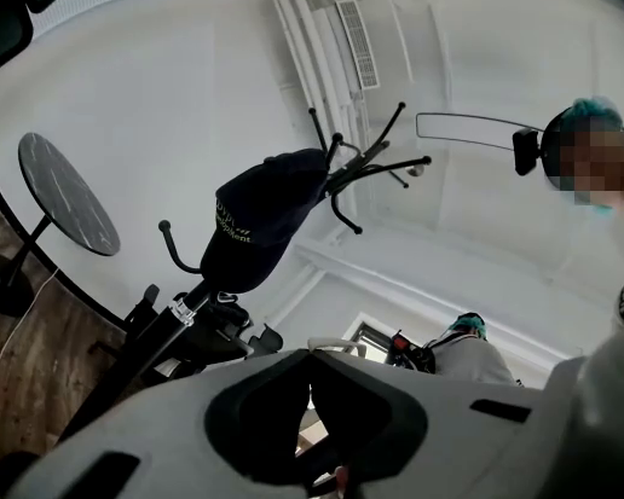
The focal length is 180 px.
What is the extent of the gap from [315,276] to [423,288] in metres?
1.21

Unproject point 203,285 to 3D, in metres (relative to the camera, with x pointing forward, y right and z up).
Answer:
(0.273, -0.180, -0.059)

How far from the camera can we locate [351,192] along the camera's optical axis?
2254mm

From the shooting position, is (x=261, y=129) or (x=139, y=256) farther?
(x=261, y=129)

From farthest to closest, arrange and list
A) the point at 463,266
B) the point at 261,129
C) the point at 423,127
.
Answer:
the point at 463,266 > the point at 261,129 > the point at 423,127

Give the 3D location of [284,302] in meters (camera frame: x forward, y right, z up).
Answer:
(2.005, -0.309, -0.605)

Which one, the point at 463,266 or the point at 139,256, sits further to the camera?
the point at 463,266

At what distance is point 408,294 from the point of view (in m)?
1.53

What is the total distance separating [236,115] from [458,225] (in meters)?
2.72

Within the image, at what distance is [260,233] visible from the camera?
0.765 ft

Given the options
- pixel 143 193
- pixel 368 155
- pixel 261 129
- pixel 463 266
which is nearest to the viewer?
pixel 368 155

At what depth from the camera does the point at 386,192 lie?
243.0 cm

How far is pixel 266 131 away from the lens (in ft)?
5.41

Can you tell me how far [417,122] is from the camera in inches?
49.44

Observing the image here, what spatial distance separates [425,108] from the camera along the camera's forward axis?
1.45 m

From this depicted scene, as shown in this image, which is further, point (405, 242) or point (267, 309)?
point (405, 242)

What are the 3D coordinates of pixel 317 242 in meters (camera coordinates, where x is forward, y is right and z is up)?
(2.197, 0.066, 0.089)

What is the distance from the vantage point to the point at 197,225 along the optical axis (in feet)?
4.64

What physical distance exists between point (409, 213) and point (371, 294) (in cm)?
127.3

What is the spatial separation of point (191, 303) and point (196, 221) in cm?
142.4

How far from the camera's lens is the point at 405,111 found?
160.2cm

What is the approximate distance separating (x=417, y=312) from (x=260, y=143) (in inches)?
88.13

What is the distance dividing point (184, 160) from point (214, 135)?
33.3 centimetres
